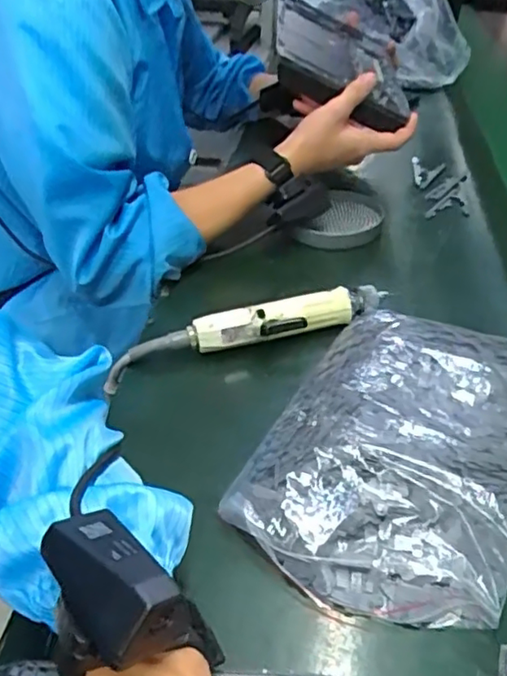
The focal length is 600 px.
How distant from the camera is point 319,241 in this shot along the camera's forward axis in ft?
2.281

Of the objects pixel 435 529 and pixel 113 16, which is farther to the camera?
pixel 113 16

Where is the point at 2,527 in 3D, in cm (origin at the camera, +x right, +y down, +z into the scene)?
(-11.4, 8.7, 27.5)

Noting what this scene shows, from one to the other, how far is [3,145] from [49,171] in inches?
3.72

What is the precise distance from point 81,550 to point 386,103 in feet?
2.075

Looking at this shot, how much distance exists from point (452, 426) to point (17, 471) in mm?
284

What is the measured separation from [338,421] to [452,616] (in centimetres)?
14.9

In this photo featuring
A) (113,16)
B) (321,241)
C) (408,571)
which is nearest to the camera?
(408,571)

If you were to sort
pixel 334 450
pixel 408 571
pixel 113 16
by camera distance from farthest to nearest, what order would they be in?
pixel 113 16 → pixel 334 450 → pixel 408 571

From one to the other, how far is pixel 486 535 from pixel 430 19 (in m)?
1.109

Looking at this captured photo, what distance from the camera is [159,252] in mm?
620

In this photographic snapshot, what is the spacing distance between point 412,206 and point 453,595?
0.554 metres

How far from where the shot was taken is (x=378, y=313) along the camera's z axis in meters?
0.544

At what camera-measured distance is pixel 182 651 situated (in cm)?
25.5

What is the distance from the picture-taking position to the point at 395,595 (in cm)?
34.5

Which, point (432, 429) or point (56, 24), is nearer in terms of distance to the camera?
point (432, 429)

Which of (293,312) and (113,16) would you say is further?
(113,16)

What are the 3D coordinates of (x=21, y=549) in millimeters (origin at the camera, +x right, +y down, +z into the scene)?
(-103, 96, 271)

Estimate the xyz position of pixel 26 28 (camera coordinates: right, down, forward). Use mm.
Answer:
(-189, -257, 539)

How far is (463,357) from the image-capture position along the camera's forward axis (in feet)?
1.572

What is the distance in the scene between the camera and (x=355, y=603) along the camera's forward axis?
0.343m

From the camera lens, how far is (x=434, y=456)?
398 mm

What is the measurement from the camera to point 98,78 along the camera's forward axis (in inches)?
22.98
